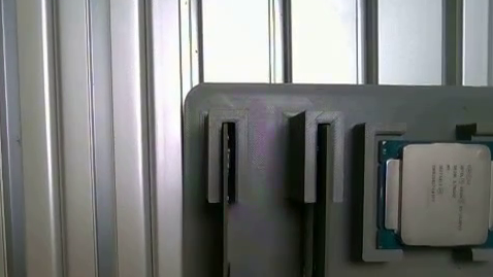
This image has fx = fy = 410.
- To grasp the square silver processor chip near [442, 195], what opening width is needed? Report lengths in inches.
- About 1.5 inches
- what depth is the square silver processor chip near [442, 195] at
Report lengths in inches.
- About 6.5 inches
- How far is the ram near [226, 199] from me, looking through this camera? Report lengths in inches.
- About 5.9 inches
